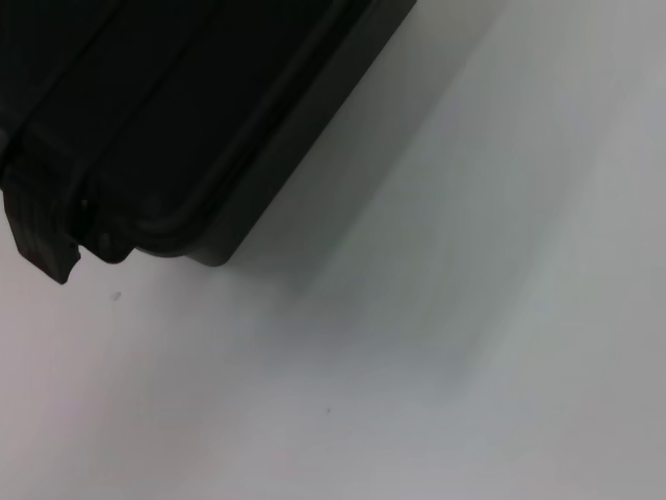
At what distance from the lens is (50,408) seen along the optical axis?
32.1 centimetres

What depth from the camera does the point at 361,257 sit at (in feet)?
1.081

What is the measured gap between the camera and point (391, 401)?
32.5cm

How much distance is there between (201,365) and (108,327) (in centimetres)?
5.0

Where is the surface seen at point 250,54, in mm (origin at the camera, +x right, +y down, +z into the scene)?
(-23, -65, 224)

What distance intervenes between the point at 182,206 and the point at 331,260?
0.402ft

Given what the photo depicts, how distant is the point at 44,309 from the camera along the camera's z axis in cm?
32.4

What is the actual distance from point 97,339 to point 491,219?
0.208m

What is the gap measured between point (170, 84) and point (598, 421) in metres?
0.260

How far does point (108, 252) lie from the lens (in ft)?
0.765

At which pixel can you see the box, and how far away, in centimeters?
(157,104), 22.0 centimeters

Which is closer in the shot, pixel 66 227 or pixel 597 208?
pixel 66 227

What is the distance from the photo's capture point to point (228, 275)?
1.073 ft

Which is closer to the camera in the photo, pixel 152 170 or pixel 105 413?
pixel 152 170

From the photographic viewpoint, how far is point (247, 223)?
30.8cm

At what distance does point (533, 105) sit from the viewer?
0.336 meters

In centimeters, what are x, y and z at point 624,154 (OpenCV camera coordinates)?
(15.9, -4.6, 33.7)
